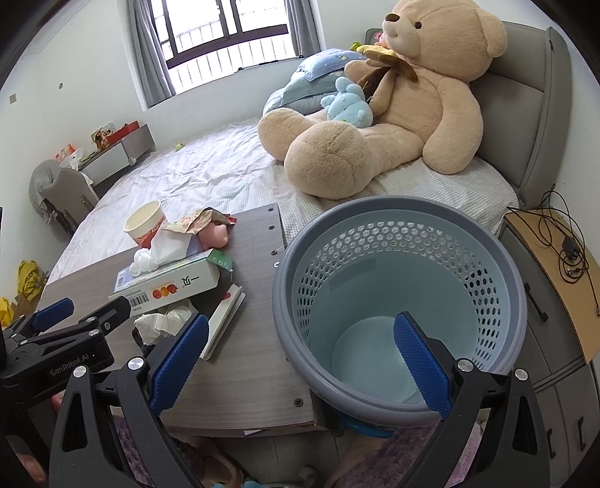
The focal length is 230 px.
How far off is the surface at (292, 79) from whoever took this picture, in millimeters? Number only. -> 937
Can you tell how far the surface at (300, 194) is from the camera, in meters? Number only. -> 0.565
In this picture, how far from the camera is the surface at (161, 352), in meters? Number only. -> 0.074
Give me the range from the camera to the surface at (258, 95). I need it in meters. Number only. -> 1.370
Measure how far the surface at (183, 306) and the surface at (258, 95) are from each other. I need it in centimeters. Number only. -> 170.2
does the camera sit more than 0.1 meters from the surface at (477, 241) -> Yep
